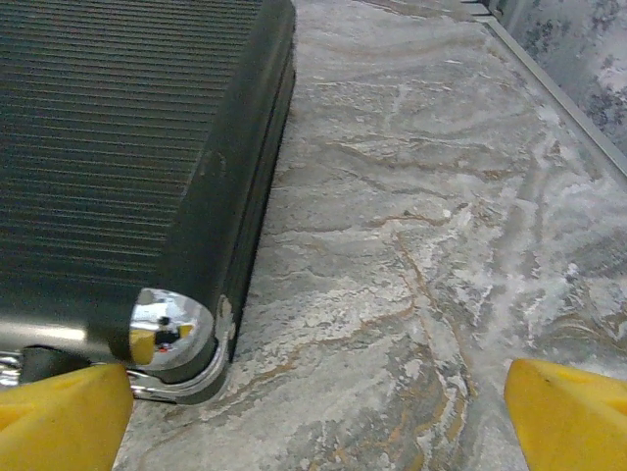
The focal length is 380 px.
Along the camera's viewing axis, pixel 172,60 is 15.7 centimeters out.
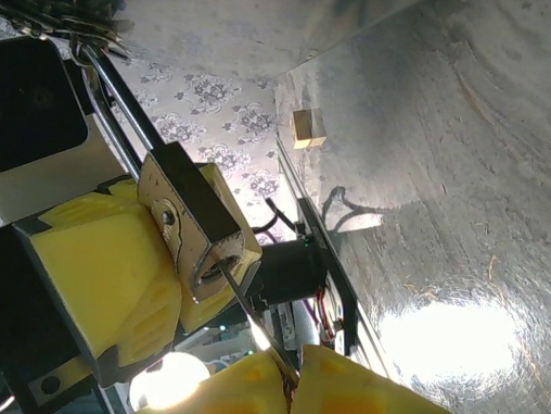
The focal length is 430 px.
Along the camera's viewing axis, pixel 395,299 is 24.0 centimeters out.
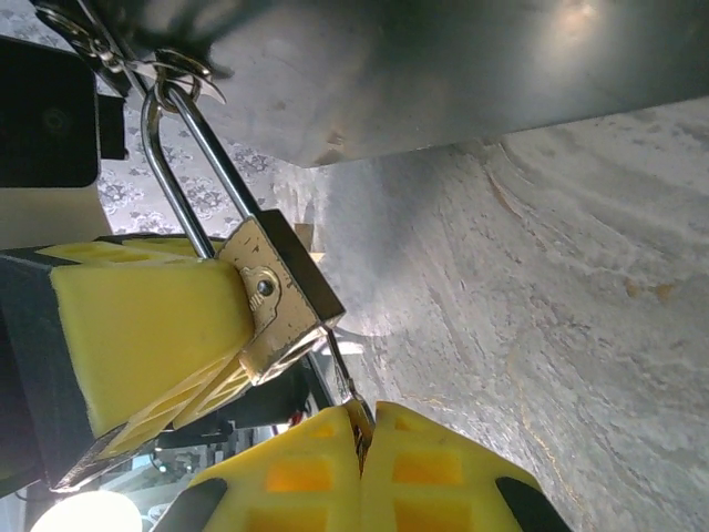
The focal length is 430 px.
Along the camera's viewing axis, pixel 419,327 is 20.4 centimeters out.
